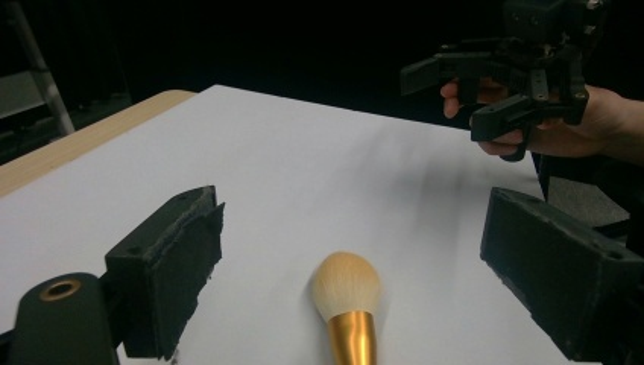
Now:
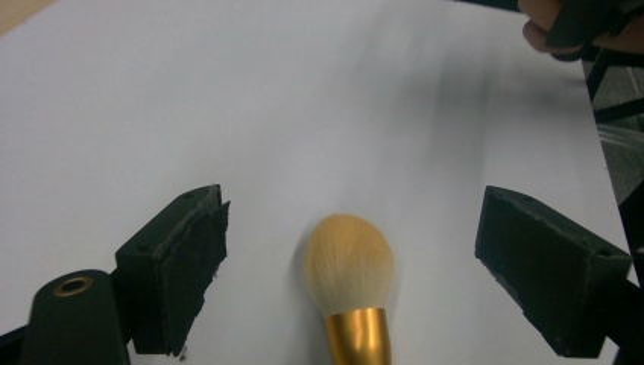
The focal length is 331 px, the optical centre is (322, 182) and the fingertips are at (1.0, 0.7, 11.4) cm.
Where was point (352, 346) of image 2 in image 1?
[347, 340]
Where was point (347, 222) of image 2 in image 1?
[346, 255]
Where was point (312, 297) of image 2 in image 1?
[318, 309]
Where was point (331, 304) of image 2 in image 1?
[332, 308]
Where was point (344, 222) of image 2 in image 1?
[343, 255]
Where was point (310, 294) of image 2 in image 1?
[317, 307]
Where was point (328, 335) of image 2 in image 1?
[329, 334]
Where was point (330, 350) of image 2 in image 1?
[330, 348]
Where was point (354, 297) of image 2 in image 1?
[349, 302]
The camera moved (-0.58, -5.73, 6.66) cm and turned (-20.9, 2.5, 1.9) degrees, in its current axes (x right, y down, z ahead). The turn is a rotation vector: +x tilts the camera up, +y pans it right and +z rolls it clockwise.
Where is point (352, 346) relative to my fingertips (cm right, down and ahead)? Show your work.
In image 1: (347, 340)
Lens distortion: small
Without the rotation = (347, 340) rotated by (20.9, -2.5, -1.9) degrees = (334, 208)
Parallax in y = 208 − 346 = -138 px
Pixels from centre = 208 − 182 = 26 px
Depth = (focal length × move down − pixels from centre × move ahead) / parallax = (331 × (-5.73) − 26 × 6.66) / (-138) = (-1896.63 − 173.16) / (-138) = -2069.79 / (-138) = 15.0 cm
Right of the camera = (x − centre x) × depth / focal length = (352 − 322) × 15.0 / 331 = 1.4 cm
Down from the camera = (y − centre y) × depth / focal length = (346 − 182) × 15.0 / 331 = 7.4 cm
Offset = (right, down, depth) − fingertips = (1.4, 7.4, 15.0) − (1.0, 0.7, 11.4) = (0.4, 6.7, 3.6) cm
Between the fingers? no
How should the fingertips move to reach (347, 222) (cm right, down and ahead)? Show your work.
In image 1: (346, 255)
Lens distortion: small
Without the rotation = (346, 255) rotated by (20.9, -2.5, -1.9) degrees = (332, 132)
Parallax in y = 132 − 222 = -90 px
Pixels from centre = 132 − 182 = -50 px
Depth = (focal length × move down − pixels from centre × move ahead) / parallax = (331 × (-5.73) − (-50) × 6.66) / (-90) = (-1896.63 − (-333)) / (-90) = -1563.63 / (-90) = 17.4 cm
Right of the camera = (x − centre x) × depth / focal length = (347 − 322) × 17.4 / 331 = 1.3 cm
Down from the camera = (y − centre y) × depth / focal length = (222 − 182) × 17.4 / 331 = 2.1 cm
Offset = (right, down, depth) − fingertips = (1.3, 2.1, 17.4) − (1.0, 0.7, 11.4) = (0.3, 1.4, 6.0) cm
Between the fingers? no
